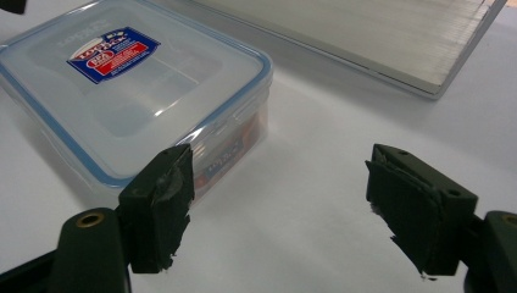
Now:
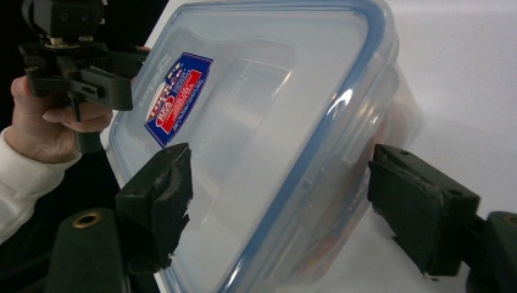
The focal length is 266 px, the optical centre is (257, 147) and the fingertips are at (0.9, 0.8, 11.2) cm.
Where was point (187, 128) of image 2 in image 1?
[127, 77]
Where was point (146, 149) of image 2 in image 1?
[67, 80]
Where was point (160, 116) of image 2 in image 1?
[93, 61]
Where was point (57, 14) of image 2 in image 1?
out of view
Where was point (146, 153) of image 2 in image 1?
[68, 83]
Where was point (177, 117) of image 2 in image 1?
[117, 67]
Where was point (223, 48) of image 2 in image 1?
[171, 40]
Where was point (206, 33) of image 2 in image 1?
[155, 25]
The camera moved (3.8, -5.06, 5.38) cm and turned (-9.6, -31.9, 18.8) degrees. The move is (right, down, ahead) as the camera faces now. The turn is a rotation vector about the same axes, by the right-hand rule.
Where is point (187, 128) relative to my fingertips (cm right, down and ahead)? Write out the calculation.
Same point in image 1: (127, 77)
Lens distortion: small
Without the rotation = (127, 77) rotated by (9.6, 31.9, -18.8) degrees = (259, 58)
Shift in x = 259 - 187 = 72 px
Pixels from centre = 259 - 257 = 2 px
Depth = (focal length × move right - pixels from centre × move ahead) / shift = (266 × 3.8 - 2 × 5.38) / 72 = (1010.8 - 10.76) / 72 = 1000.04 / 72 = 13.9 cm
Right of the camera = (x - centre x) × depth / focal length = (187 - 257) × 13.9 / 266 = -3.7 cm
Down from the camera = (y - centre y) × depth / focal length = (128 - 147) × 13.9 / 266 = -1.0 cm
From the fingertips = (right, down, depth) - fingertips = (-3.7, -1.0, 13.9) - (0.9, 0.8, 11.2) = (-4.6, -1.8, 2.7) cm
Between the fingers? no
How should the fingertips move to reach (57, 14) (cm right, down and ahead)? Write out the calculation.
Same point in image 1: out of view, so can't triangulate
Estimated depth ≈ 22.0 cm
Right of the camera ≈ -16.7 cm
Down from the camera ≈ -11.2 cm
From the fingertips = (right, down, depth) - fingertips = (-16.7, -11.2, 22.0) - (0.9, 0.8, 11.2) = (-17.6, -12.0, 10.8) cm
Between the fingers? no
